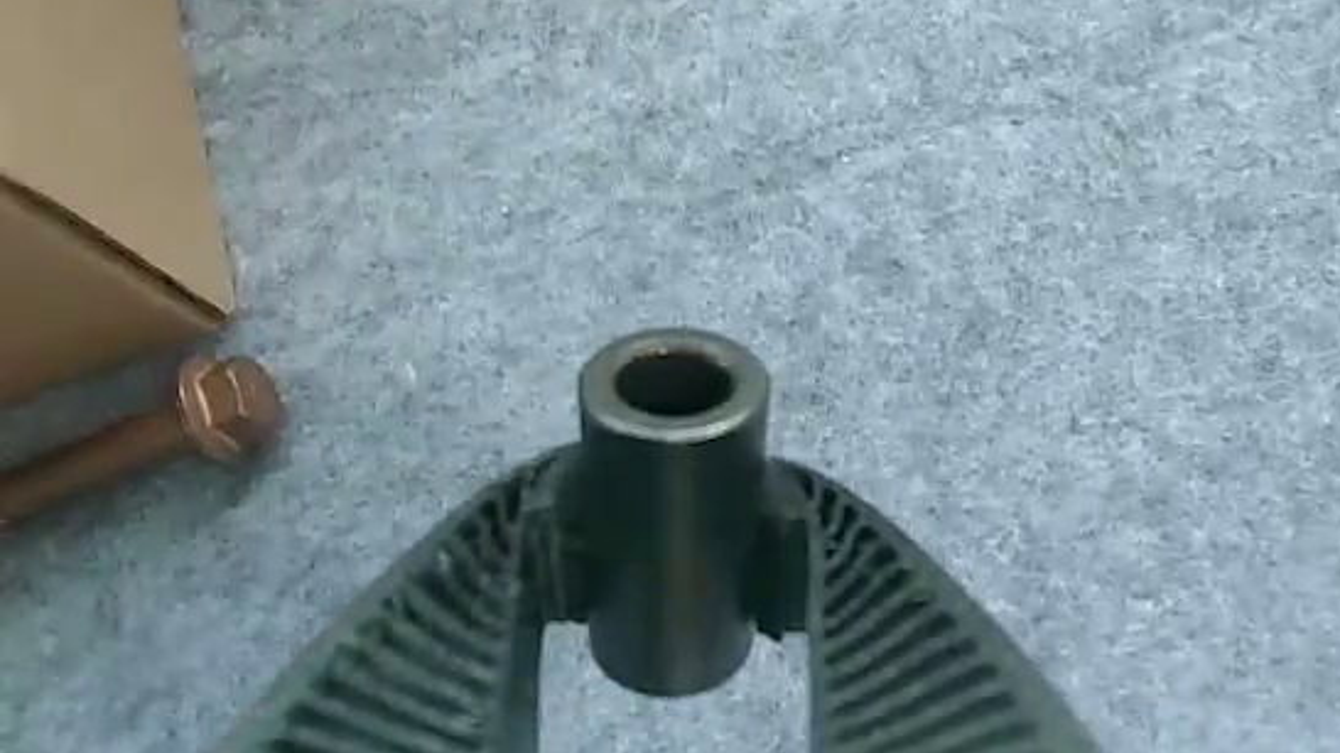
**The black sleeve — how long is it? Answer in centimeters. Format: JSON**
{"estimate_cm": 4.0}

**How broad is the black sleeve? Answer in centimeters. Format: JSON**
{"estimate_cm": 1.9}

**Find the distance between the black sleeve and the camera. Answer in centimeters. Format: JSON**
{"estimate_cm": 10.9}

